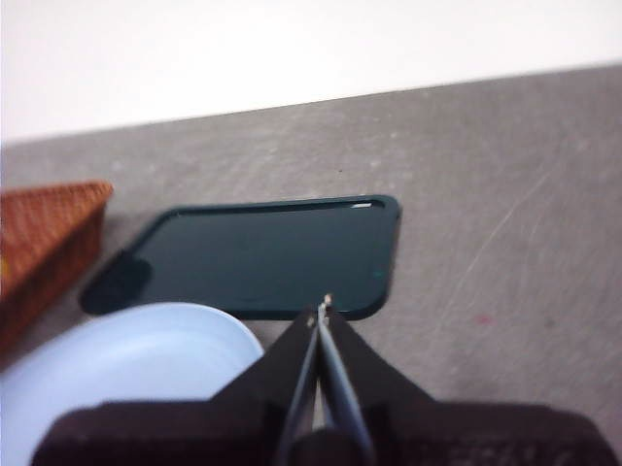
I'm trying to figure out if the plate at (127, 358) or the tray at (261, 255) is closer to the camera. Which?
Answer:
The plate
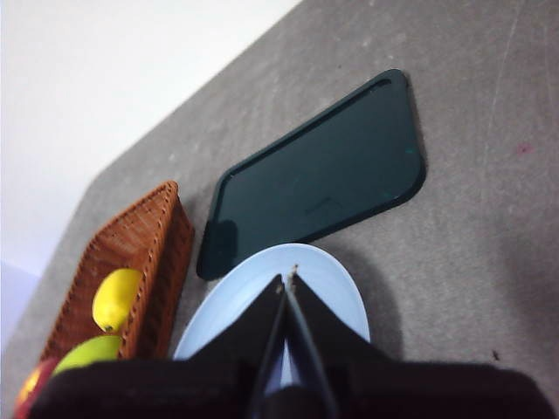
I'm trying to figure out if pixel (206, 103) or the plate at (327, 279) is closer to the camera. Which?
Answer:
The plate at (327, 279)
